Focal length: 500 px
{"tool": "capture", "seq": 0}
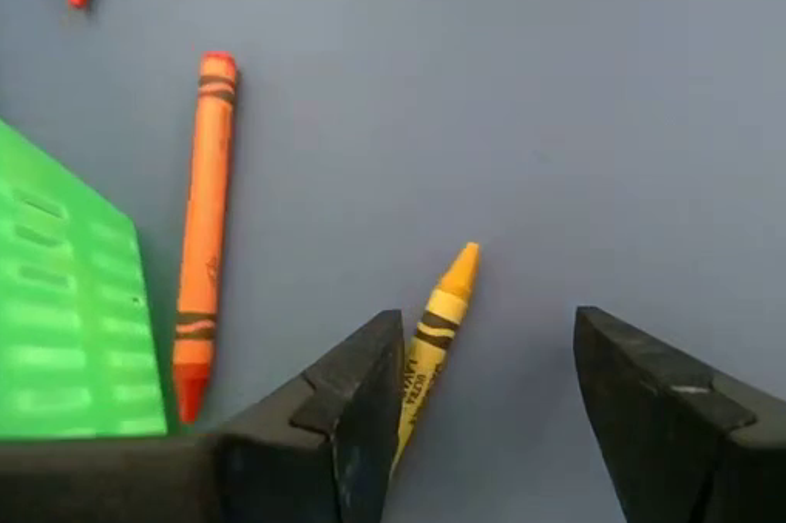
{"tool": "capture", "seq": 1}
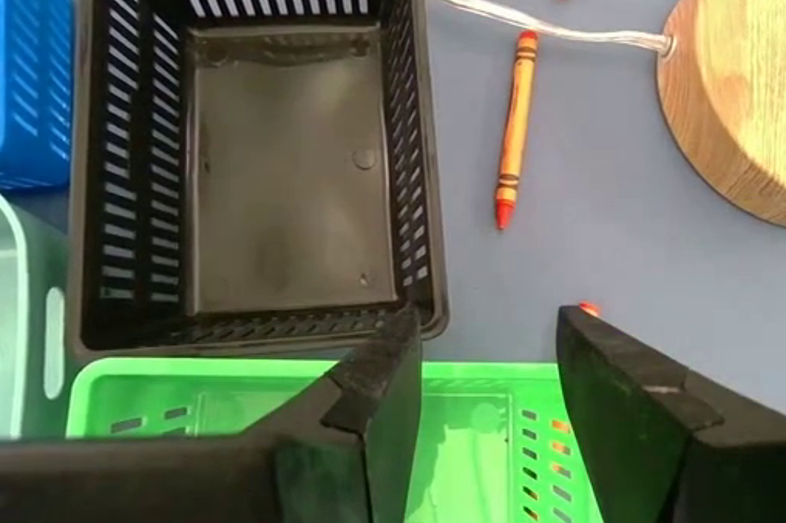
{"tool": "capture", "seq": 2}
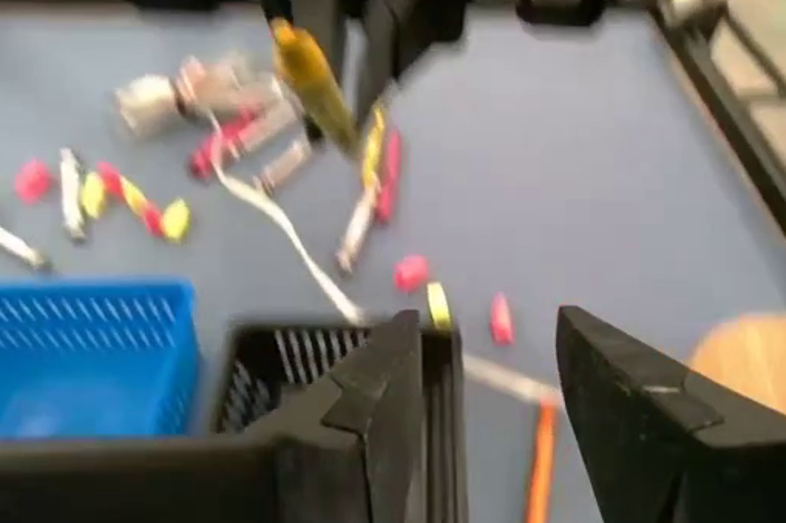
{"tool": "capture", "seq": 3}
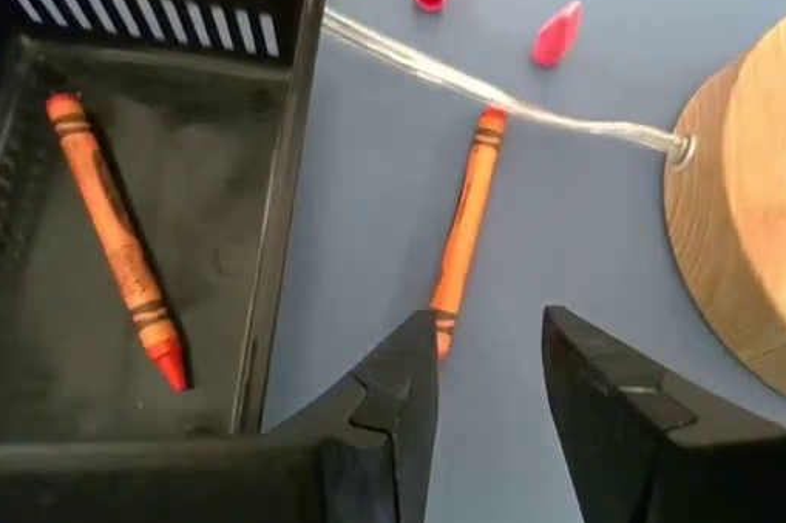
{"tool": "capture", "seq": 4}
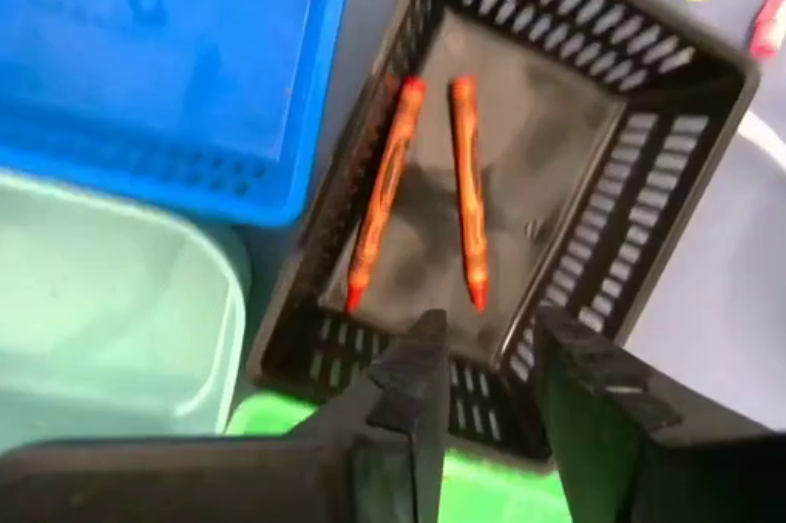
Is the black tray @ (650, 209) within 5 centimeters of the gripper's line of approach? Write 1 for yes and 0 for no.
0
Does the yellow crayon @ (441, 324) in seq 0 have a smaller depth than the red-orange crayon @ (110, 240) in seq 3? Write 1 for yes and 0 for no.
1
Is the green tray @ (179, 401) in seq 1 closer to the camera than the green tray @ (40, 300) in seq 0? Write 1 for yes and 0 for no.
0
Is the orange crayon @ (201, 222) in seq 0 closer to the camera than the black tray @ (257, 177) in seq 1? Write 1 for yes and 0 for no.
1
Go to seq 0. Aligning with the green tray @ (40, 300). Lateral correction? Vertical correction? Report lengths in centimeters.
8.0 centimeters left / 1.8 centimeters up
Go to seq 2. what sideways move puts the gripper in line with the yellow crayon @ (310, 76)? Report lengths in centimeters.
3.4 centimeters left
